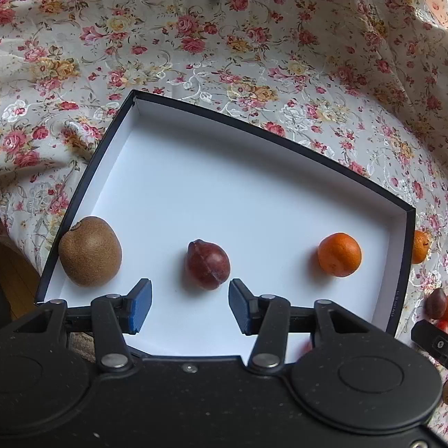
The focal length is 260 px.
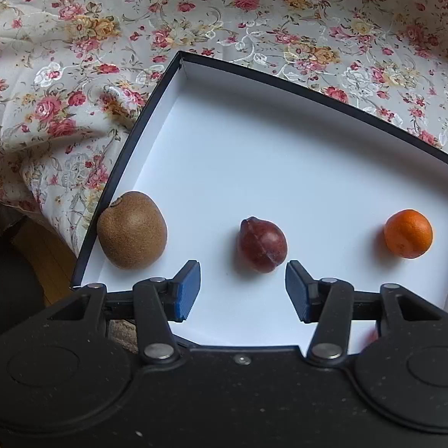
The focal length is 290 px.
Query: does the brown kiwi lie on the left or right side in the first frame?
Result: left
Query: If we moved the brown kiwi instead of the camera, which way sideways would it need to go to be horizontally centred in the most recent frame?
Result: right
